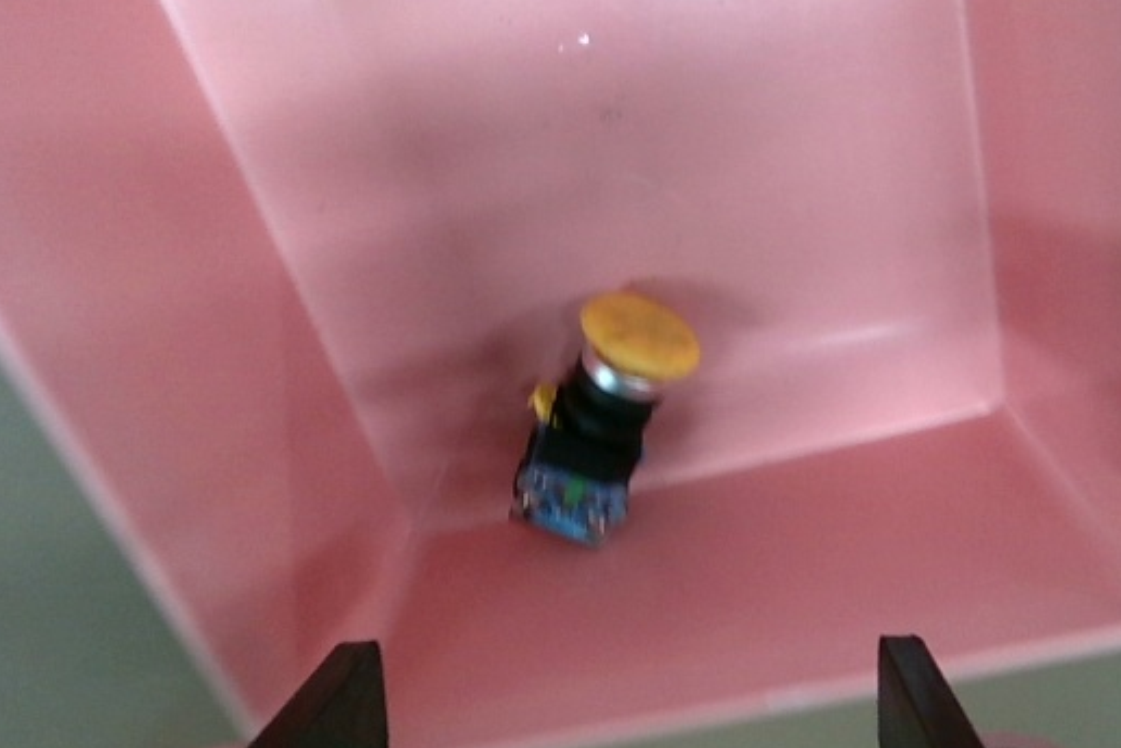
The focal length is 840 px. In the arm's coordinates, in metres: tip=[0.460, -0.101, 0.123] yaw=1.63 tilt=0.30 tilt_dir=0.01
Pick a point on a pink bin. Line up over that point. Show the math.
Pink bin: at (350, 96)
Where the gripper would land: (652, 407)
Offset right in the image ≈ -0.086 m
Offset up in the image ≈ 0.089 m
Image right, in the arm's axes = (cos(yaw), sin(yaw)) = (cos(1.63), sin(1.63)) = (-0.059, 0.998)
Image up, in the arm's axes = (-sin(yaw), cos(yaw)) = (-0.998, -0.059)
Move = offset right * image right + offset up * image up = -0.086 * (-0.059, 0.998) + 0.089 * (-0.998, -0.059) = (-0.084, -0.091) m
Target = tip + move = (0.460, -0.101) + (-0.084, -0.091) = (0.376, -0.192) m
Distance to move = sqrt((-0.084)^2 + (-0.091)^2) = 0.124 m
Lined up already (within 0.02 m)? 0.124 >= 0.02, so no
